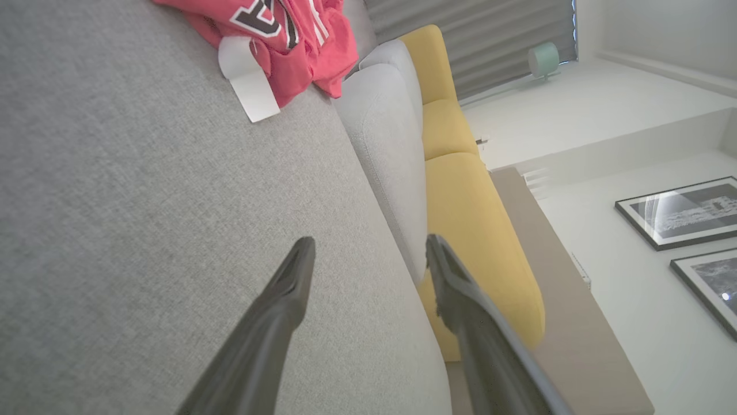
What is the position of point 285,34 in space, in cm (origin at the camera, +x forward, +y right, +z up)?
(19.5, -5.8, 13.1)

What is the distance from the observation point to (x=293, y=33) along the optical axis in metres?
0.202

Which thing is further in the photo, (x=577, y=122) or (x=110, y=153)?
(x=577, y=122)

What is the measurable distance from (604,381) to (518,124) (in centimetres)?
211.2

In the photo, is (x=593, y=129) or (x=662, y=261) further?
(x=593, y=129)

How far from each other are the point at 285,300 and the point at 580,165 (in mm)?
2326

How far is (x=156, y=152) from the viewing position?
0.139m

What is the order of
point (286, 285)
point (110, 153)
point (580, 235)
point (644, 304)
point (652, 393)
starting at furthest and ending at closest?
point (580, 235) > point (644, 304) > point (652, 393) > point (110, 153) > point (286, 285)

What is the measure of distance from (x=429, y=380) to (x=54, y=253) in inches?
20.34

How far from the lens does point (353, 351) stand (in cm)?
26.6

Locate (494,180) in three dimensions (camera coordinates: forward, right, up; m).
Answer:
(1.871, 0.840, 0.261)

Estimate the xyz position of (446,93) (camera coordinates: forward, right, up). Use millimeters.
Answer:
(2659, 741, 1199)

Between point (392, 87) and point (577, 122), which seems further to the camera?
point (577, 122)

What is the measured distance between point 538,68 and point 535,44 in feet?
1.957

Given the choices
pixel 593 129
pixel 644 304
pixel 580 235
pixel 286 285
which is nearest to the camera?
pixel 286 285

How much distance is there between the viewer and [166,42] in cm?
15.7

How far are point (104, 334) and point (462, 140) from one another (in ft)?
6.288

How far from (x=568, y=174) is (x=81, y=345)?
7.752ft

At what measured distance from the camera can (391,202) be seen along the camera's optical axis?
71.9cm

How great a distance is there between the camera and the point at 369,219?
1.285 feet

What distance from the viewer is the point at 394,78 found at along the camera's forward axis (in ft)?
4.213

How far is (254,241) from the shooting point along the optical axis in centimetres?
18.4

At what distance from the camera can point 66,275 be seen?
0.101 metres
